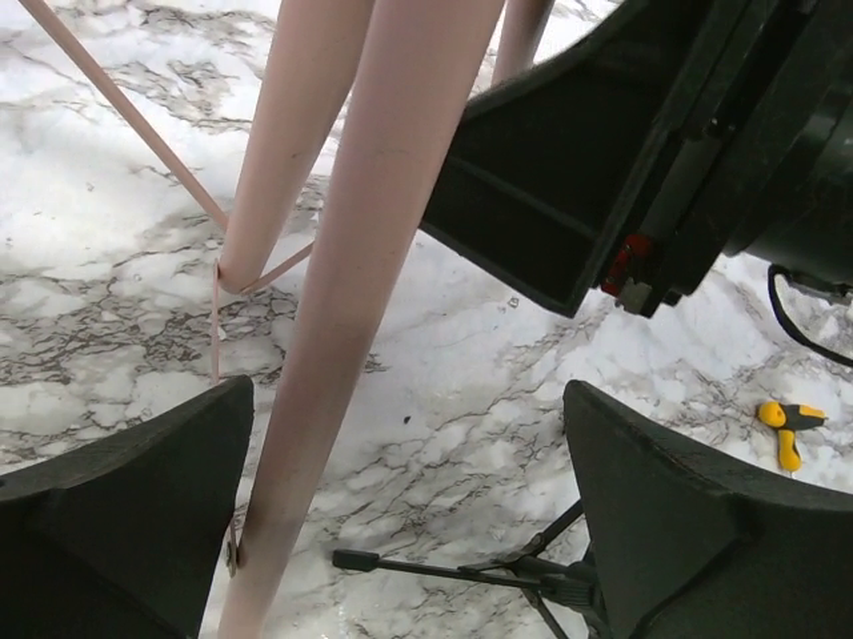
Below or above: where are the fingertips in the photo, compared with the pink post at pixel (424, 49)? Below
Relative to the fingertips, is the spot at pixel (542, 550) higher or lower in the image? Lower
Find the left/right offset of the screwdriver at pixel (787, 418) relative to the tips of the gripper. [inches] 11.7 in right
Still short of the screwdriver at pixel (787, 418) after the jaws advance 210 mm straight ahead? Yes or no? No
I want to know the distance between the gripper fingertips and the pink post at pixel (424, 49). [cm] Approx. 9.4 cm
